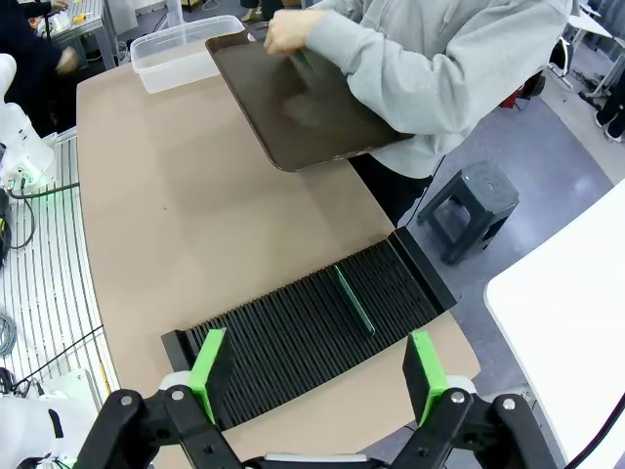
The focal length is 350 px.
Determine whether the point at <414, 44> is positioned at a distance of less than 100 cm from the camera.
yes

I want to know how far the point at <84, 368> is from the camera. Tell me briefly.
About 62.7 cm.

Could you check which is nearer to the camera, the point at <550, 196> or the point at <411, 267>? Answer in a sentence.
Pretty sure it's the point at <411, 267>.

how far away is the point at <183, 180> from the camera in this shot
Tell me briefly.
Maybe 71.5 cm.

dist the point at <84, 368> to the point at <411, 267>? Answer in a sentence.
That's roughly 72.8 cm.

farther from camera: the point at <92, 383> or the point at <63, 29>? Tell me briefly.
The point at <63, 29>, by depth.

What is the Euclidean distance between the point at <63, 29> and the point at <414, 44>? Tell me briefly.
roughly 180.3 cm

